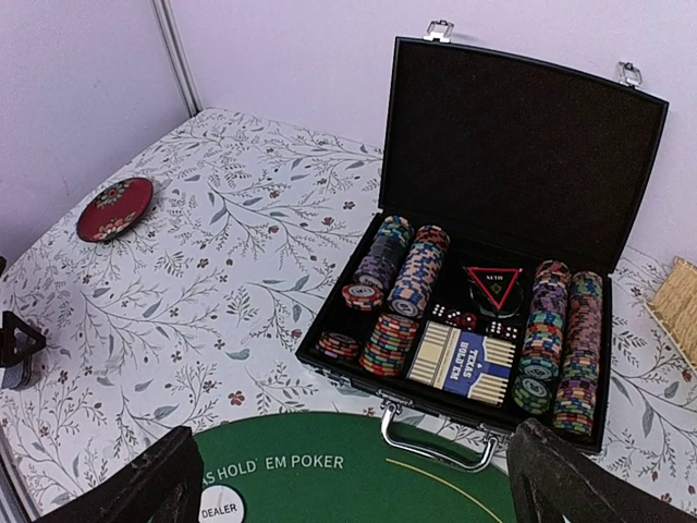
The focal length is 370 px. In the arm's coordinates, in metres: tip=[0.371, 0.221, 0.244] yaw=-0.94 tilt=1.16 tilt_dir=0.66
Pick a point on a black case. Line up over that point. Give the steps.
Black case: at (524, 155)
Going straight down, the gripper lands at: (378, 500)
Gap right in the picture ≈ 0.175 m
Gap up in the picture ≈ 0.284 m
Picture right, in the arm's axes = (cos(yaw), sin(yaw)) = (cos(-0.94), sin(-0.94)) = (0.590, -0.808)
Picture up, in the arm's axes = (-sin(yaw), cos(yaw)) = (0.808, 0.590)
Move = gap right * picture right + gap up * picture up = 0.175 * (0.590, -0.808) + 0.284 * (0.808, 0.590) = (0.333, 0.026) m
Target = tip + move = (0.371, 0.221) + (0.333, 0.026) = (0.704, 0.247) m
Length of the move = sqrt(0.333^2 + 0.026^2) = 0.334 m
Already lined up (within 0.02 m)? 0.334 >= 0.02, so no
